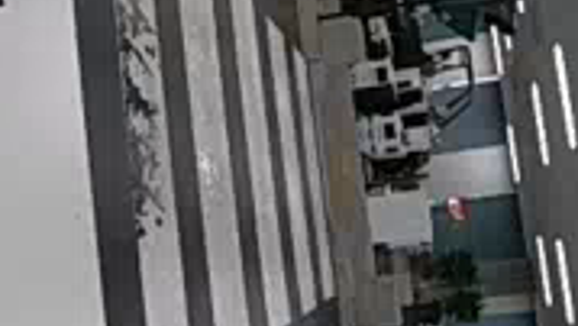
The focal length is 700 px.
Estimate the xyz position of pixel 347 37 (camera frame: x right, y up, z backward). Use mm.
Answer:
(563, 1248, -7045)

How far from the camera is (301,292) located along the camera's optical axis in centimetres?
511.9

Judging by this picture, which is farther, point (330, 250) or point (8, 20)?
point (330, 250)

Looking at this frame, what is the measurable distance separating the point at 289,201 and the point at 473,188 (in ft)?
35.046

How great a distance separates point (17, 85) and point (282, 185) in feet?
14.511

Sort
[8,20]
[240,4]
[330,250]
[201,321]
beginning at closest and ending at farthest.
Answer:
[8,20]
[201,321]
[240,4]
[330,250]

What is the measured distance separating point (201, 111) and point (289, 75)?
2388mm

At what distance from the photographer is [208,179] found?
345.8cm

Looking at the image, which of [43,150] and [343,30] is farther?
[343,30]

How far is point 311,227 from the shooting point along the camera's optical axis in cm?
582.8

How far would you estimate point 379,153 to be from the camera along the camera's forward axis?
948.8 cm

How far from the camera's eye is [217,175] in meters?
3.619

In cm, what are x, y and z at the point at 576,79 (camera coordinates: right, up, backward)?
(312.9, 91.5, -786.7)

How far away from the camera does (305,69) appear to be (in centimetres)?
666.8

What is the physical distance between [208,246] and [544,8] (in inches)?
283.62

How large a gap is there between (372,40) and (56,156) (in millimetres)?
8979

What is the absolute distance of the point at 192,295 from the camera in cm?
301.0

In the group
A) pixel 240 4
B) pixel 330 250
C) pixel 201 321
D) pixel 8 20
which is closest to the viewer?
pixel 8 20

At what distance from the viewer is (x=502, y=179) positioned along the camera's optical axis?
49.050 ft

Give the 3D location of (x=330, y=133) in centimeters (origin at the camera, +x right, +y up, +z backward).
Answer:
(42.3, 29.9, -736.5)

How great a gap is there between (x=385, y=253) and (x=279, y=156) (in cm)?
491.4

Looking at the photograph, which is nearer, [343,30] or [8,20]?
[8,20]

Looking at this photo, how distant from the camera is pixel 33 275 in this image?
23.99 inches
